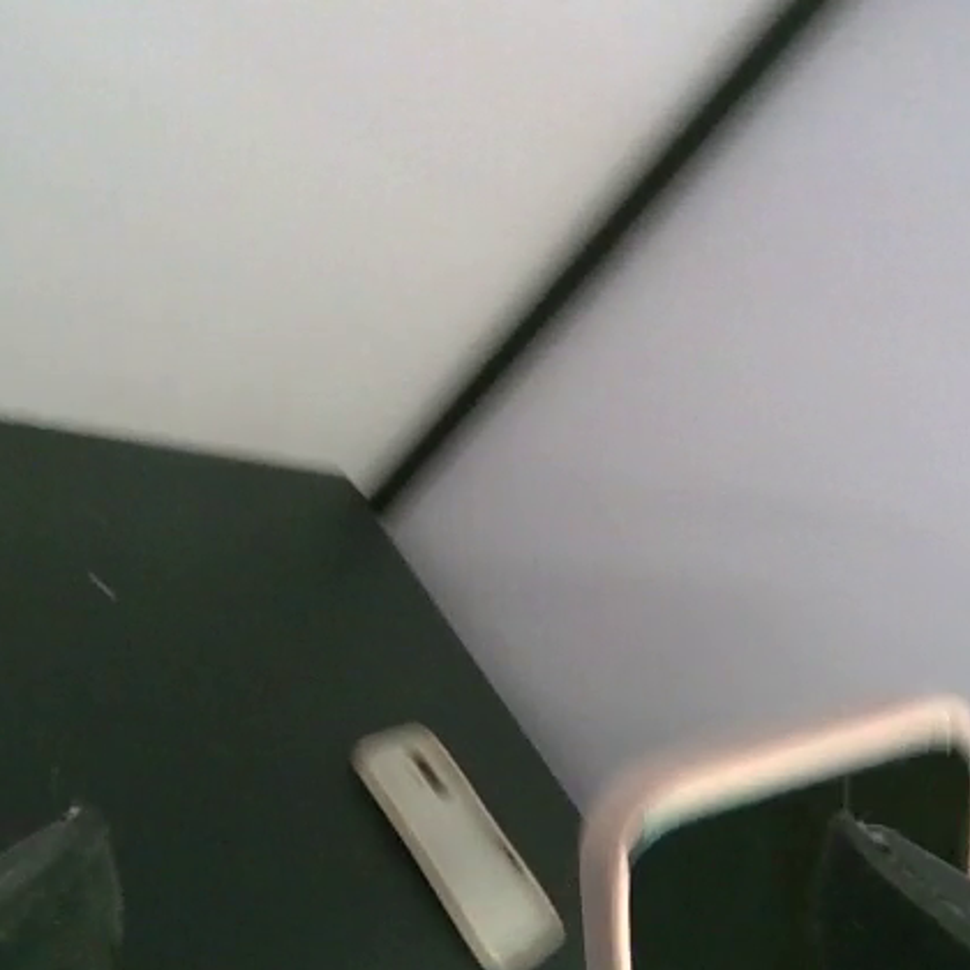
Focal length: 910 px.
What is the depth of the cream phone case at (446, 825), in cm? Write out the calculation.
Actual span ≈ 16.9 cm
Opposite edges: (386, 732), (535, 963)
Span in the image = √((535 - 386)² + (963 - 732)²) = 275 px
Depth = focal length · actual span / span in the image = 910 · 16.9 / 275 = 55.9 cm
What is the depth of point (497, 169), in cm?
64.8
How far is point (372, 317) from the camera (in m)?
0.696
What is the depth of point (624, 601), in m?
0.741
